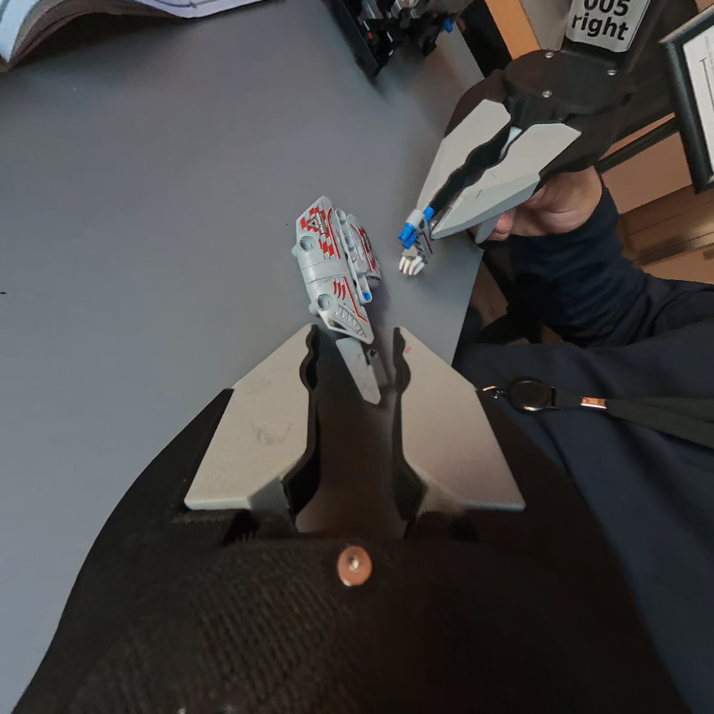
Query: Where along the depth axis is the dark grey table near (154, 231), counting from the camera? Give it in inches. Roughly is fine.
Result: 5 inches
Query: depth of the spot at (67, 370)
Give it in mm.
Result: 94 millimeters
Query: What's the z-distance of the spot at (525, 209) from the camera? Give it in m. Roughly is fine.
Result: 0.25 meters
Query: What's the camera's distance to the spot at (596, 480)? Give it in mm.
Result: 199 millimeters
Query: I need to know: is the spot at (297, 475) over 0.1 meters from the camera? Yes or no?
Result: no
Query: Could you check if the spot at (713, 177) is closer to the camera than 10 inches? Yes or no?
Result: no
